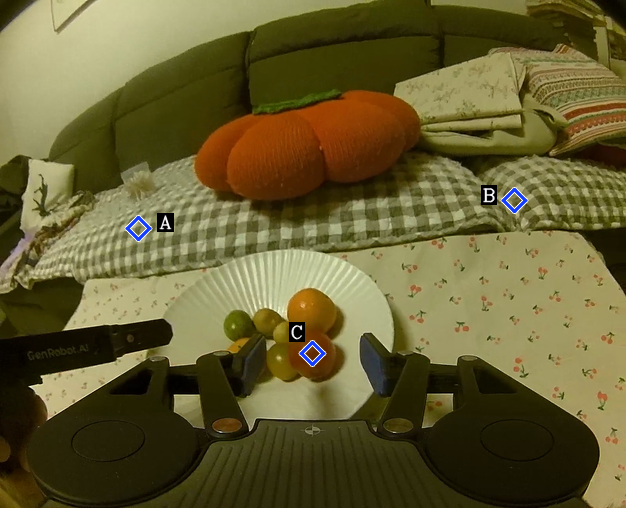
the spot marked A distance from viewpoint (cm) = 42.1
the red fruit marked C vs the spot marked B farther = spot marked B
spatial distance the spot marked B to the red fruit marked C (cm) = 35.8
